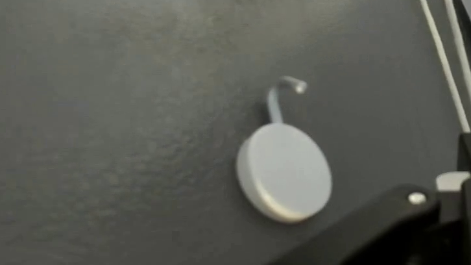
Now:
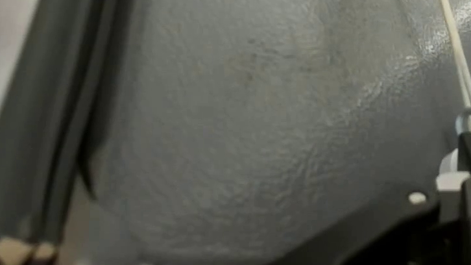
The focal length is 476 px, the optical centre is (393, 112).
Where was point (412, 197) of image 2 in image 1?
on the gripper
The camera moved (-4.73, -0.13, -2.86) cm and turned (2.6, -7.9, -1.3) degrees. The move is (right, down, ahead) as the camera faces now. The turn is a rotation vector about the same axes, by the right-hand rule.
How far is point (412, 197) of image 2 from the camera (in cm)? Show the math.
Match in image 1: it moves with the camera, so can't triangulate
Depth by eye ≈ 12.0 cm
